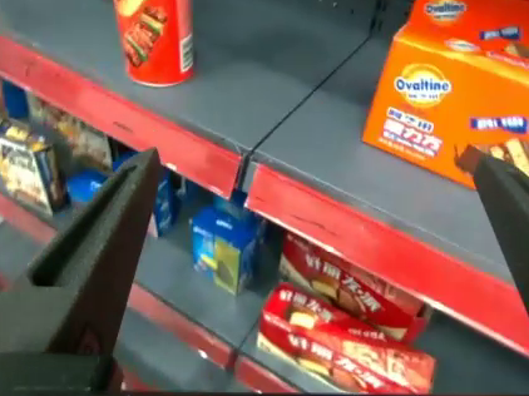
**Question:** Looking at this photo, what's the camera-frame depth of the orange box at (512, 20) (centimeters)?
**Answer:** Roughly 42.3 centimeters.

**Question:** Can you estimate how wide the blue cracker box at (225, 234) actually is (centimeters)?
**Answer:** Roughly 10.0 centimeters.

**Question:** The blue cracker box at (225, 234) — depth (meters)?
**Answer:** Roughly 0.632 meters.

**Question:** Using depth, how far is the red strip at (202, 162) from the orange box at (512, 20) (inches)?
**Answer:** Roughly 13.5 inches.

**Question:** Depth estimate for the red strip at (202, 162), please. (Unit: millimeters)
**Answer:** Roughly 366 millimeters.

